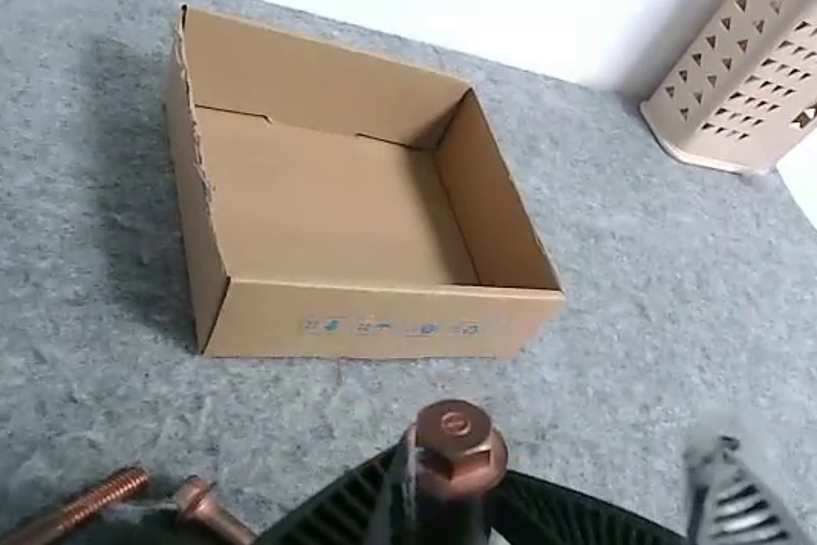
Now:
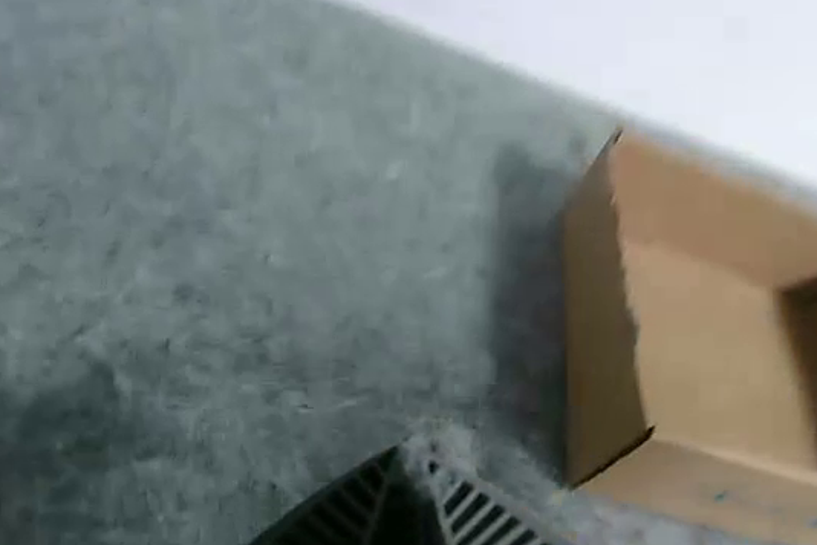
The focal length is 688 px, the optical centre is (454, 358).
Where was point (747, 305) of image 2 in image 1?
[373, 162]
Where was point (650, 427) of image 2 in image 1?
[229, 276]
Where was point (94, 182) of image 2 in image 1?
out of view
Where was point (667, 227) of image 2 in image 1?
[275, 98]
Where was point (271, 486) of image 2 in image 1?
out of view
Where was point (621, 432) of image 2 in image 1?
[217, 289]
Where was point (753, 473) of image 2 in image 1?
[343, 297]
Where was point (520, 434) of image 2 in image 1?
[142, 317]
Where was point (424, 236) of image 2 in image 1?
[1, 146]
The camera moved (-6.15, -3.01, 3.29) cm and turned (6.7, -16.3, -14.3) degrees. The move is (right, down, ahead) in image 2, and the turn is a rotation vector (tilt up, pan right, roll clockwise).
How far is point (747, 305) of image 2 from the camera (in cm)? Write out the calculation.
In image 1: (373, 162)
Lens distortion: small
Without the rotation = (373, 162) rotated by (-6.7, 16.3, 14.3) degrees = (609, 255)
Parallax in x = 609 - 747 = -138 px
Pixels from centre = 609 - 454 = 155 px
Depth = (focal length · move right - pixels from centre · move ahead) / parallax = (688 · (-6.15) - 155 · 3.29) / (-138) = (-4231.2 - 509.95) / (-138) = -4741.15 / (-138) = 34.4 cm
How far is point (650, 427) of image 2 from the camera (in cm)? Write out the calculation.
In image 1: (229, 276)
Lens distortion: small
Without the rotation = (229, 276) rotated by (-6.7, 16.3, 14.3) degrees = (447, 332)
Parallax in x = 447 - 650 = -203 px
Pixels from centre = 447 - 454 = -7 px
Depth = (focal length · move right - pixels from centre · move ahead) / parallax = (688 · (-6.15) - (-7) · 3.29) / (-203) = (-4231.2 - (-23.03)) / (-203) = -4208.17 / (-203) = 20.7 cm
